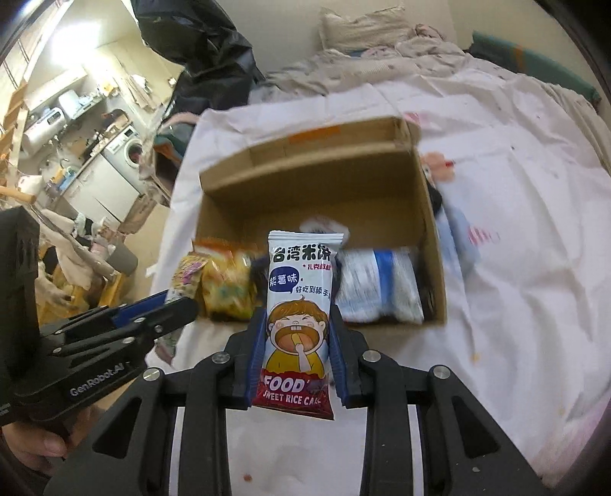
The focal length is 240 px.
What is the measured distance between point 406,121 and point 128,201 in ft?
9.24

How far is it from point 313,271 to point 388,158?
0.18m

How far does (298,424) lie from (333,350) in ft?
0.65

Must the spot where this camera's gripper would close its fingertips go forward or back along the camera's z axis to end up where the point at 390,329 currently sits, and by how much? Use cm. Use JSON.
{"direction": "forward", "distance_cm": 5.2}

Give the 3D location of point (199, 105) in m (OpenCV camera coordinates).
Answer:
(-0.303, -0.463, 0.583)

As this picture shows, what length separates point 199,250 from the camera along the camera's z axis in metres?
0.27

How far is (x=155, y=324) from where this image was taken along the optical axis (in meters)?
0.12

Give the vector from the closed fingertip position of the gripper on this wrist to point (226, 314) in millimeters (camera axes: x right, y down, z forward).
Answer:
(-84, 36, 136)

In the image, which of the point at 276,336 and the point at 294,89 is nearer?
the point at 276,336

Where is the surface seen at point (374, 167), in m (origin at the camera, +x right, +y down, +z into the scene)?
(0.089, -0.098, 0.243)

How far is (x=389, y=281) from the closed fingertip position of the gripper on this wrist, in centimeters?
11.4

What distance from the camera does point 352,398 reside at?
0.07 m

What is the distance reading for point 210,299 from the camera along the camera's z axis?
252 millimetres

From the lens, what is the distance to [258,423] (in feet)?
0.76

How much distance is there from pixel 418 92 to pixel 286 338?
793 mm

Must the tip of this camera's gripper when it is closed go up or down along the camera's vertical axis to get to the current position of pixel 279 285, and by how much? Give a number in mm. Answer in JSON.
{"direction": "up", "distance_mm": 21}

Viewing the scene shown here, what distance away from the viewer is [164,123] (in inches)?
19.94

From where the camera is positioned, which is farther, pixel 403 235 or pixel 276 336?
pixel 403 235

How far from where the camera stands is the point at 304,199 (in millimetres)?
324

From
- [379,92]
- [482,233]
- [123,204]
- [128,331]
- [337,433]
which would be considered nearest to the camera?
[128,331]

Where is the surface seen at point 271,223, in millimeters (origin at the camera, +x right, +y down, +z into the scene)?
(-38, -47, 361)

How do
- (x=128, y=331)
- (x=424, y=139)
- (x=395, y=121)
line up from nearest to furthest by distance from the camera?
(x=128, y=331) < (x=395, y=121) < (x=424, y=139)

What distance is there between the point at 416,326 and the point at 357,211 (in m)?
0.19

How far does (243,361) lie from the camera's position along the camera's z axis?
0.08 meters

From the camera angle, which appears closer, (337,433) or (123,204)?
(337,433)

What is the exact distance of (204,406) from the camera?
0.05 metres

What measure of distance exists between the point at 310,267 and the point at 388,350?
18.5cm
